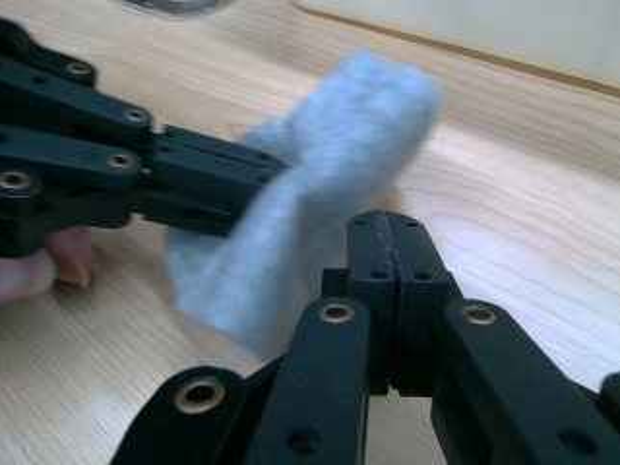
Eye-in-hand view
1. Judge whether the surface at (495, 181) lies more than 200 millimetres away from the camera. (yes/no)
No
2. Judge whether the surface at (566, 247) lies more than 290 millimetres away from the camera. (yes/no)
No
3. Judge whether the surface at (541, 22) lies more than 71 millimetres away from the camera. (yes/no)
Yes
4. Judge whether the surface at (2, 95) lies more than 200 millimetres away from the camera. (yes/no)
No
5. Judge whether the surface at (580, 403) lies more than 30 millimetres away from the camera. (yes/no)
Yes
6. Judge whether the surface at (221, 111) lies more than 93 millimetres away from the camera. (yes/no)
Yes
